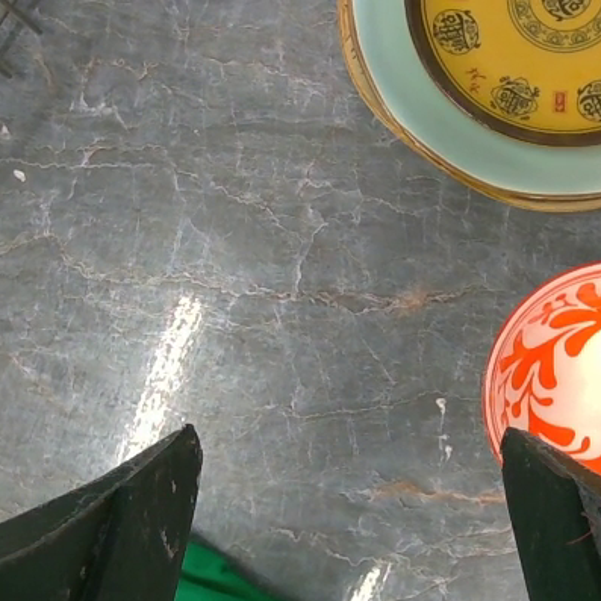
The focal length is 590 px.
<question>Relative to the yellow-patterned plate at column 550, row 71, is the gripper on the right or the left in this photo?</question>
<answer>left</answer>
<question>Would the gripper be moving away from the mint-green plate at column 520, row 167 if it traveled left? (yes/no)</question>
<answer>yes</answer>
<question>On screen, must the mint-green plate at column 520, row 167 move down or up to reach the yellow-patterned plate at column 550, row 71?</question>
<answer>up</answer>
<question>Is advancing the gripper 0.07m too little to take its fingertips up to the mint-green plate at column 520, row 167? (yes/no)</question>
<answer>yes</answer>
